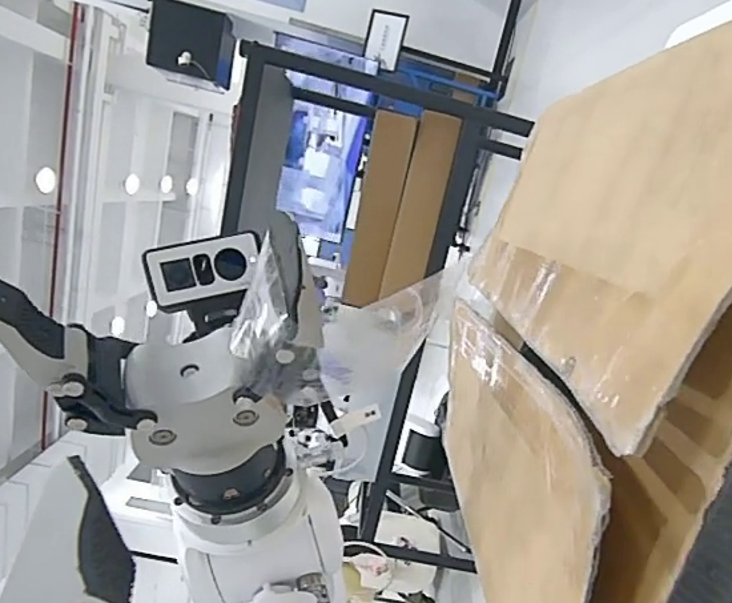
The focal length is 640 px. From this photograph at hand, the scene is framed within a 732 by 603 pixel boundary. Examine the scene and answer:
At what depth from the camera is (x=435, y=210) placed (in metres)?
1.033

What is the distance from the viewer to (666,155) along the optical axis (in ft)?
0.659

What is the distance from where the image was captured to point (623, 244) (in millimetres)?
205

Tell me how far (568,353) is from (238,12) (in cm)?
498.5

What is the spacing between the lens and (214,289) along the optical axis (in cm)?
36.6

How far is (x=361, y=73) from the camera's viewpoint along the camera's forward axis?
999 millimetres

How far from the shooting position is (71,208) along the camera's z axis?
5.490 m

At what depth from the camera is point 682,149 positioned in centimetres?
19.1

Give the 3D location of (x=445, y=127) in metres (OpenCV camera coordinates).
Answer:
(0.117, -0.254, 1.026)

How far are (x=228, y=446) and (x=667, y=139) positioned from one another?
0.228m

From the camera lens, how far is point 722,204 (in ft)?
0.516

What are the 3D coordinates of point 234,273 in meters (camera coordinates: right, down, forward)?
(-0.074, -0.010, 0.374)

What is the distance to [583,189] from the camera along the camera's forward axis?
0.267m

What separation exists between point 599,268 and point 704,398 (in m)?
0.070

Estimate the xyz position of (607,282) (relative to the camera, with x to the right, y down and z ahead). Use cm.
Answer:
(7.6, -0.4, 20.4)
